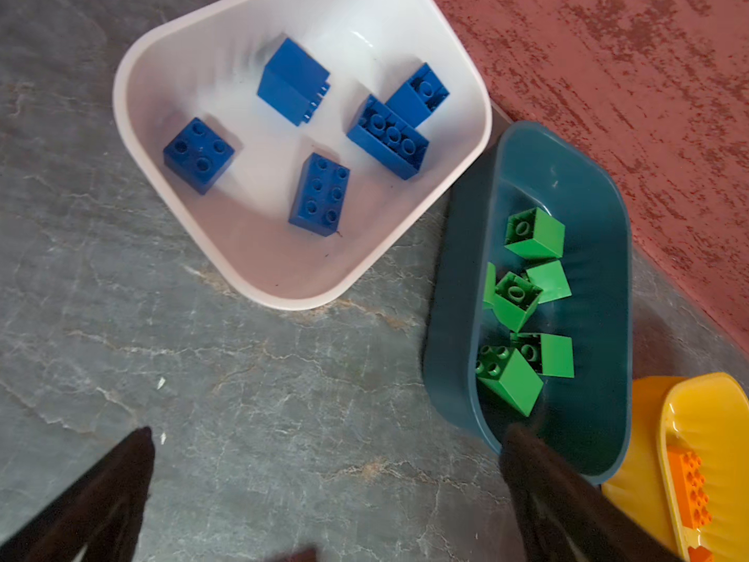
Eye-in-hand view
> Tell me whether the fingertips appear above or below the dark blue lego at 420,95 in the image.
The fingertips appear below the dark blue lego at 420,95 in the image.
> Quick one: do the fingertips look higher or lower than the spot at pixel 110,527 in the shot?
The fingertips are higher in the shot.
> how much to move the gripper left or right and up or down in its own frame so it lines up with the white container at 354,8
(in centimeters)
Move 2.6 cm right and 11.9 cm up.
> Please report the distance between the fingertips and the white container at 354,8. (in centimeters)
I'd put it at 30.2 cm.
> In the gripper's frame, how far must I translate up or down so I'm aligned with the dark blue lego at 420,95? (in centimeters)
Move the gripper 6.0 cm up.
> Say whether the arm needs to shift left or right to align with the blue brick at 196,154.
I'm going with left.
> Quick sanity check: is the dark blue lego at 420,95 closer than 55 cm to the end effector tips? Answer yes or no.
yes
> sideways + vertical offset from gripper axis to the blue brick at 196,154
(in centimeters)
The gripper should go 8.0 cm left and 3.5 cm up.
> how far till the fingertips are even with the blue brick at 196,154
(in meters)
Around 0.163 m forward.
